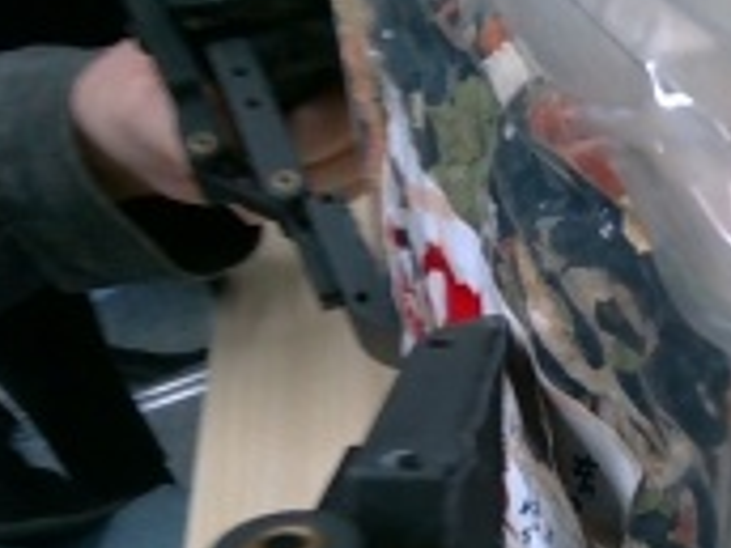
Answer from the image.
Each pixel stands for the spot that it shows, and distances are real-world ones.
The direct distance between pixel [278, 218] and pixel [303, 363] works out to 16 cm.
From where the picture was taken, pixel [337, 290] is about 22 cm away.
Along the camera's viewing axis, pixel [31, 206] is 40 cm out.
